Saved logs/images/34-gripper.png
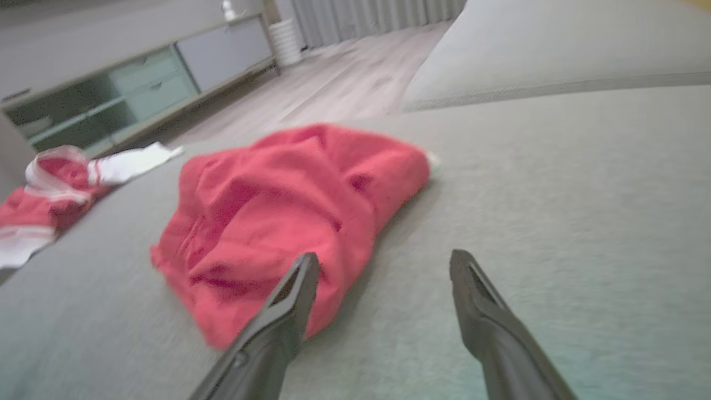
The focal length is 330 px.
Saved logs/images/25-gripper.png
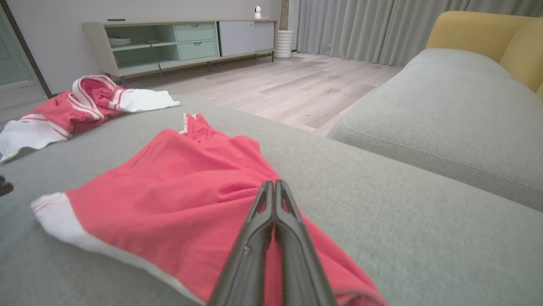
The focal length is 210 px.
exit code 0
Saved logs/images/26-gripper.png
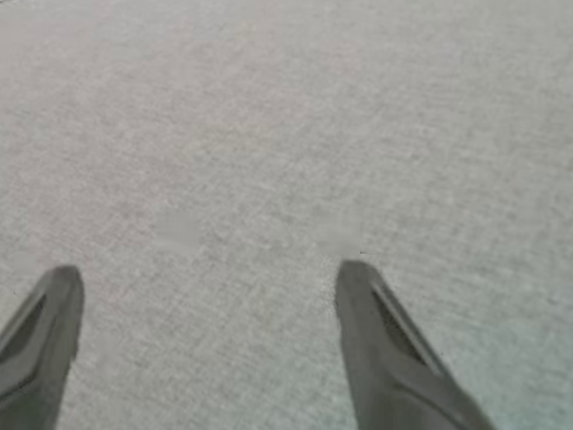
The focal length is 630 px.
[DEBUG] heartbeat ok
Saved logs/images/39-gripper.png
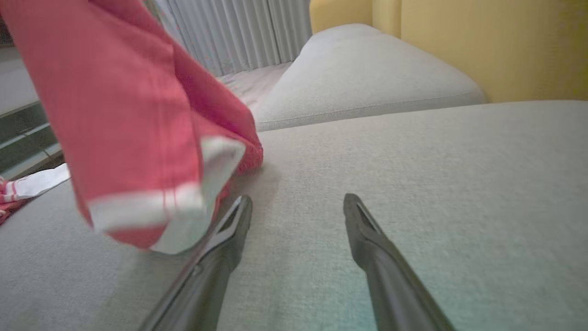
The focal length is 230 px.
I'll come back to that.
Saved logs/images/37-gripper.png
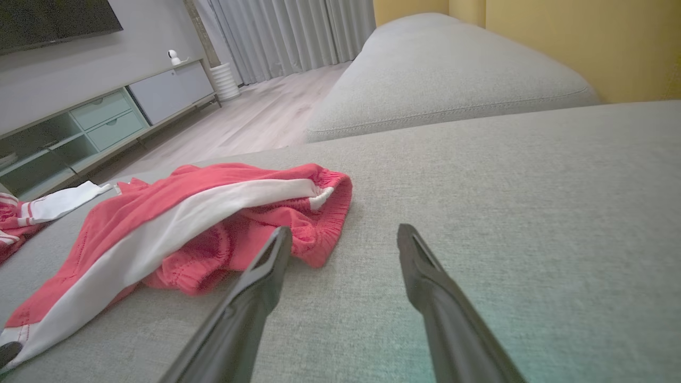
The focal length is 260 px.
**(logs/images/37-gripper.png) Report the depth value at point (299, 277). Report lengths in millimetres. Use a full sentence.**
The z-distance from the camera to point (299, 277) is 165 mm.

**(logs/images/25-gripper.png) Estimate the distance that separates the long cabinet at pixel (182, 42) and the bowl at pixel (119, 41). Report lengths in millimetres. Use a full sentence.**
The direct distance between the long cabinet at pixel (182, 42) and the bowl at pixel (119, 41) works out to 490 mm.

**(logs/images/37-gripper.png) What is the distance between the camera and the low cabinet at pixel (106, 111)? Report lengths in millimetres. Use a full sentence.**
The camera is separated from the low cabinet at pixel (106, 111) by 1737 mm.

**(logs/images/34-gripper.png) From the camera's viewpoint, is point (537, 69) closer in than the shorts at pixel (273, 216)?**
No.

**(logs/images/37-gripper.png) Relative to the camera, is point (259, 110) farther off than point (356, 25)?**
No.

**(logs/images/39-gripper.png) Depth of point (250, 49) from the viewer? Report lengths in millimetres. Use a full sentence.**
Looking through the camera, point (250, 49) is about 3310 mm away.

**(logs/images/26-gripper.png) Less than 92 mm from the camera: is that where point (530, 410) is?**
No.

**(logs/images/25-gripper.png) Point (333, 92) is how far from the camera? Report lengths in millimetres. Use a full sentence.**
The camera depth at point (333, 92) is 1777 mm.

